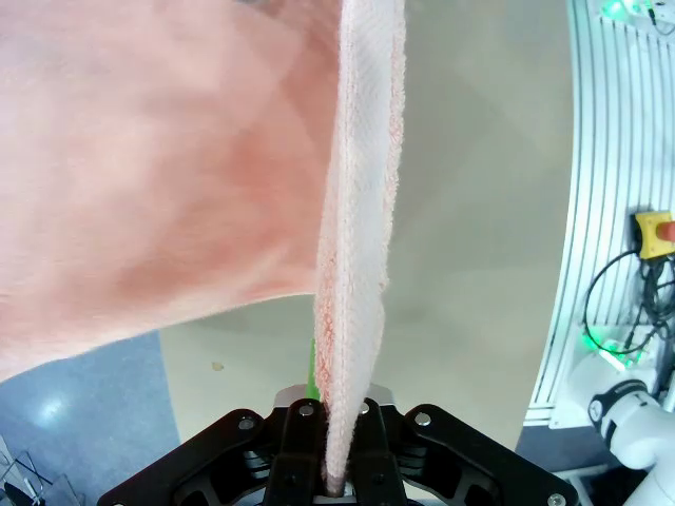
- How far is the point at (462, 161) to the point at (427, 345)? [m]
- They're about 0.254 m apart.
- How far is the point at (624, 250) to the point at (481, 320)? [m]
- They're about 0.372 m apart.
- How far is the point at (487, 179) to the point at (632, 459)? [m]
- They're about 0.503 m apart.
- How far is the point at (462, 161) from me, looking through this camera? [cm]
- That's 45.5 cm.
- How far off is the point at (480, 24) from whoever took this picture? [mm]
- Roughly 407 mm from the viewpoint.
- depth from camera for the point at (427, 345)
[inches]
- It's roughly 20.4 in from the lens.
